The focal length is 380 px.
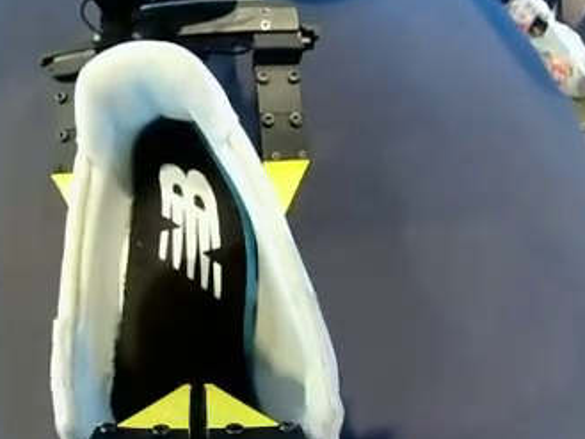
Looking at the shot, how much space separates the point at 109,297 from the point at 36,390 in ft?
0.363

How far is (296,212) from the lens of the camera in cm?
21.5

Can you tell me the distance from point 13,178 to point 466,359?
1.006ft

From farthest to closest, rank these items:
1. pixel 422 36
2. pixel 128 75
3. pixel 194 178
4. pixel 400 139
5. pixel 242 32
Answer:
pixel 422 36 → pixel 400 139 → pixel 242 32 → pixel 194 178 → pixel 128 75

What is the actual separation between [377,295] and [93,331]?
0.504ft

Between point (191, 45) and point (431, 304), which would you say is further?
point (431, 304)

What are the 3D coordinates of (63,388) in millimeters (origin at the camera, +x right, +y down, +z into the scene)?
(-63, 49, 84)

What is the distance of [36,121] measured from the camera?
20.8 centimetres

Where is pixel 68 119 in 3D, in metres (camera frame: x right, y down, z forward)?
(-0.102, -0.049, 0.149)

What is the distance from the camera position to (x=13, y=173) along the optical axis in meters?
0.192

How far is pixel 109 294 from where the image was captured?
4.13 inches

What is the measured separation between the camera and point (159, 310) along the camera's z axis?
111 millimetres

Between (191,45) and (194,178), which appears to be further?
(191,45)

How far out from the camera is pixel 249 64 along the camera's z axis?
254mm

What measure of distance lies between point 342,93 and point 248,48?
3.98 inches

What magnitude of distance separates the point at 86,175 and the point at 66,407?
7.2cm

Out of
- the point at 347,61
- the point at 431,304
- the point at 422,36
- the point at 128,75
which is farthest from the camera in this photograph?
the point at 422,36

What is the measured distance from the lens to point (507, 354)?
209 millimetres

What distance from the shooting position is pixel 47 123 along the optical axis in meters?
0.209

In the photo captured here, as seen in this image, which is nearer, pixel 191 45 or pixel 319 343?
pixel 319 343

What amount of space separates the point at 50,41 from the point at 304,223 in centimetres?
25.1

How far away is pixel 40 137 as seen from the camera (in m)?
0.204

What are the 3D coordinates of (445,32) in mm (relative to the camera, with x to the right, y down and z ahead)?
(160, -180, 317)
